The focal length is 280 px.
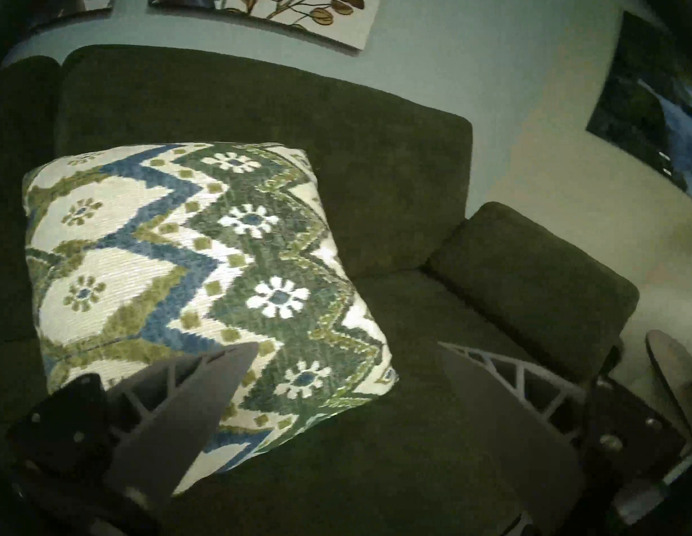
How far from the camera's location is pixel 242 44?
0.63m

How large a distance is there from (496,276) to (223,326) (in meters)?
0.63

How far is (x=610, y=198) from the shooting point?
114.3 centimetres

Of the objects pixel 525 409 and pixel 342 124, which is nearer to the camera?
pixel 525 409

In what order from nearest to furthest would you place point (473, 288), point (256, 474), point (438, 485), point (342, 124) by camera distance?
point (256, 474)
point (438, 485)
point (342, 124)
point (473, 288)

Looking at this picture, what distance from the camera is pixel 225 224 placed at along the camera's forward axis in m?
0.25

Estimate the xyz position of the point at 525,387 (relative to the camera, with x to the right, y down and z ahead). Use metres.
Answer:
(0.052, 0.035, 0.073)

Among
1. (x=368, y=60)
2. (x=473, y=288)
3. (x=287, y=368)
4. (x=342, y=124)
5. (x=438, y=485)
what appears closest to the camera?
(x=287, y=368)

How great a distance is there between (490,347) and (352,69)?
2.939ft

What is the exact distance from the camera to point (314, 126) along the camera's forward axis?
500mm

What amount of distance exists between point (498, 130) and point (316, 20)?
3.695ft

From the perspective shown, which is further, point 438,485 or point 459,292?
point 459,292

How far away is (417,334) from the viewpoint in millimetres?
564

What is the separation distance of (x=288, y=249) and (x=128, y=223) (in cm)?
14.6

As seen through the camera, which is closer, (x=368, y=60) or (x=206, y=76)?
(x=206, y=76)

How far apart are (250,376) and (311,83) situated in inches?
20.40

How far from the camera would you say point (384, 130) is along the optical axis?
59.1cm

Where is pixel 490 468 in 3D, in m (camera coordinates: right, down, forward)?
(0.221, 0.306, 0.364)

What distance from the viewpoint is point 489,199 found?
1.73 m

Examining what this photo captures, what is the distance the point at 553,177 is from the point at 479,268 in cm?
117.9

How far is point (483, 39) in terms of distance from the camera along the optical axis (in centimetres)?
94.7

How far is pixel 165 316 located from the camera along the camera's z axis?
20.6 cm

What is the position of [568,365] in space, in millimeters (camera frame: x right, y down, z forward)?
(470, 204, 511)
